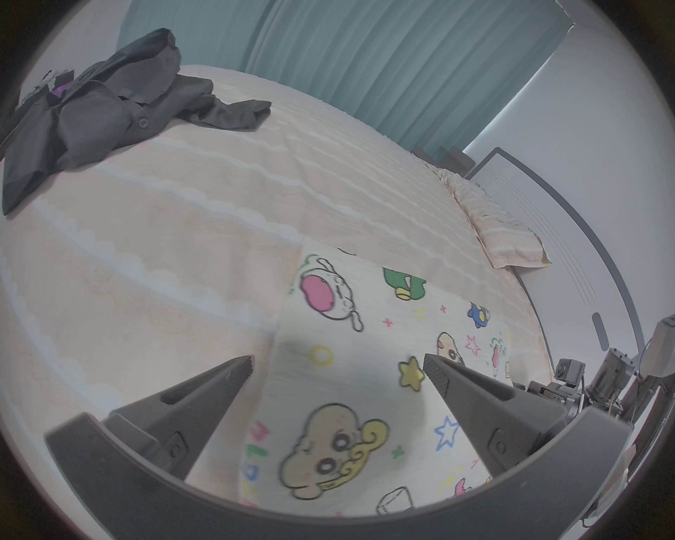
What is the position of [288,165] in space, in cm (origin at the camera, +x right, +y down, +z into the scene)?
(-6.3, -13.8, 21.6)

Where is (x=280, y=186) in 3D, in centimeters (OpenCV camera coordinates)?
(-6.0, -9.1, 18.4)

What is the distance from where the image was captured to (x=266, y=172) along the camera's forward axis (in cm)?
18.8

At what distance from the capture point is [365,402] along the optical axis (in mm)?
75

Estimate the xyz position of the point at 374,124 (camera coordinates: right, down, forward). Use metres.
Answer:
(0.289, -1.081, 1.121)

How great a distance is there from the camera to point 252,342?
98 mm

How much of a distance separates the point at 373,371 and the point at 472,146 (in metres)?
1.808

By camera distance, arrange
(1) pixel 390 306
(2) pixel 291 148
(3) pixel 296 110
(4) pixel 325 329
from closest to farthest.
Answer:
(4) pixel 325 329, (1) pixel 390 306, (2) pixel 291 148, (3) pixel 296 110

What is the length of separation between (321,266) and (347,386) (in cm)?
7.8

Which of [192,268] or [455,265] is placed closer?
[192,268]

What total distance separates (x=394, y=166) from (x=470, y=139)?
1.341 m

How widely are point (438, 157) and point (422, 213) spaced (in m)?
1.502

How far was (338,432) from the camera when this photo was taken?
62 mm

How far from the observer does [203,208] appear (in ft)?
0.413

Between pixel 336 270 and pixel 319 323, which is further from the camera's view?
pixel 336 270

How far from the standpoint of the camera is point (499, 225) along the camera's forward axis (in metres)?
0.542

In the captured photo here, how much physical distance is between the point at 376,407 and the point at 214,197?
192 mm

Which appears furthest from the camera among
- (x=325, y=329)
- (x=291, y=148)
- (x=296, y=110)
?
(x=296, y=110)

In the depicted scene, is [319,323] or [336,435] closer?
[336,435]

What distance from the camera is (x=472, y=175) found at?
1020mm

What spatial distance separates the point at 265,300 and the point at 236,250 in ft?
0.144

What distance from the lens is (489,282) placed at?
37.4cm

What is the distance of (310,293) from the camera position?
0.108 meters
